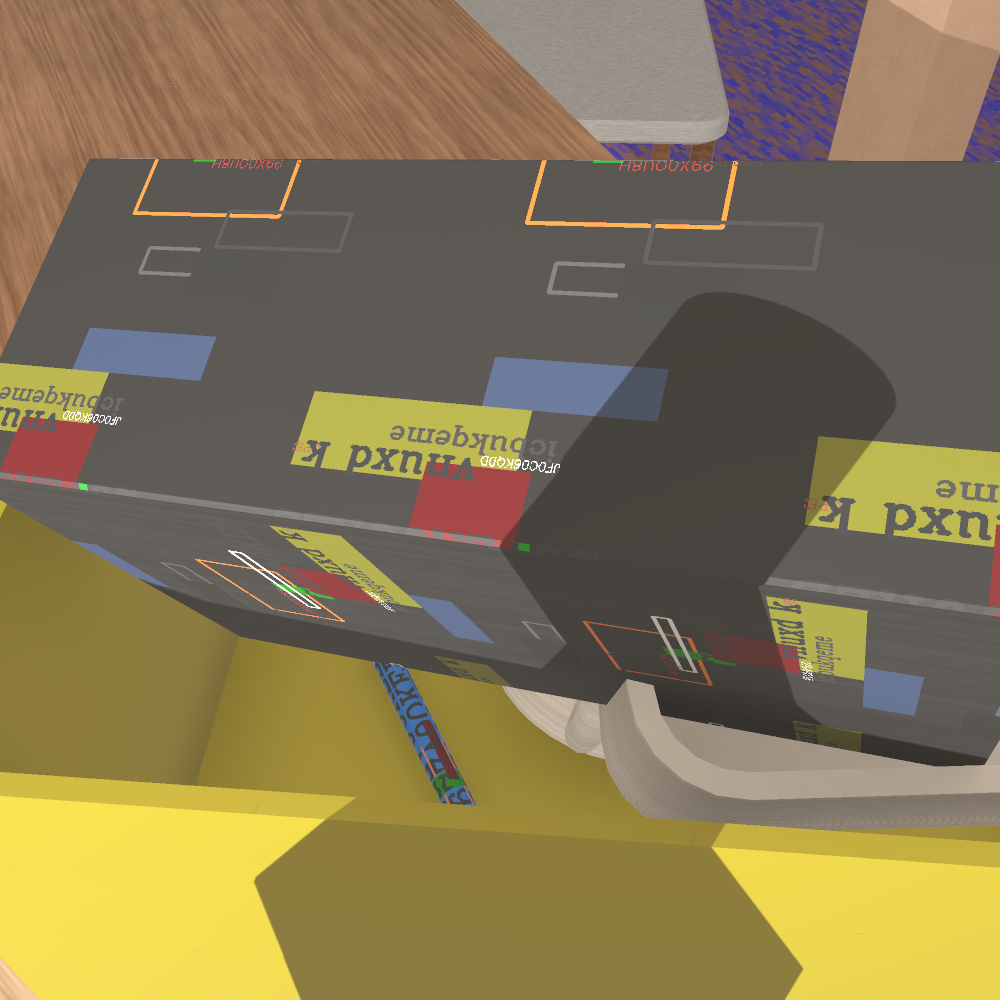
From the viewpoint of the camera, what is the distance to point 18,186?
24.66 inches

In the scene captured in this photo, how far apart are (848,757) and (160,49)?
692 mm

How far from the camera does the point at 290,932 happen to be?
221mm

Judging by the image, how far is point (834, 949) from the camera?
207 mm

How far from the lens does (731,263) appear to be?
15.7cm

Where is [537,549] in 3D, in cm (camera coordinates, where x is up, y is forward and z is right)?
(-0.7, 14.8, 0.5)

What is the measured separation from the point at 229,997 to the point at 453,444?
16.9 cm

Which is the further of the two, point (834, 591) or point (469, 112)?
point (469, 112)

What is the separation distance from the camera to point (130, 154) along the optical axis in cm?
65.0

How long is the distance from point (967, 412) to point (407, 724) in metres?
0.268

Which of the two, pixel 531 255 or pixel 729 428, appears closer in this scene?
pixel 729 428

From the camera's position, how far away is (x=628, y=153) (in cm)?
213.8

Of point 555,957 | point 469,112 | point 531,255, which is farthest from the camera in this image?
point 469,112

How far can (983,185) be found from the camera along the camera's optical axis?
15.0 cm

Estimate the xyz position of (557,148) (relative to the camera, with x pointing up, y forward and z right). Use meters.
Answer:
(0.214, 0.657, 0.035)

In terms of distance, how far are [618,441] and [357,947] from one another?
0.438 ft

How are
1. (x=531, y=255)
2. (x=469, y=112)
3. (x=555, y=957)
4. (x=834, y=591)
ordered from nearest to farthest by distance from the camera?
(x=834, y=591) → (x=531, y=255) → (x=555, y=957) → (x=469, y=112)

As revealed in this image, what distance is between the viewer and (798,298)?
0.152 m

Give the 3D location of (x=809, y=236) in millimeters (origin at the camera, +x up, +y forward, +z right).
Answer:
(38, 155, 44)

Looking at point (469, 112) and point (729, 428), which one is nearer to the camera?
point (729, 428)

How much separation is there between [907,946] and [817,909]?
0.079ft

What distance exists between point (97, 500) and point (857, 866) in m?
0.140

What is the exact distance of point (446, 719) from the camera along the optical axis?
1.262 ft
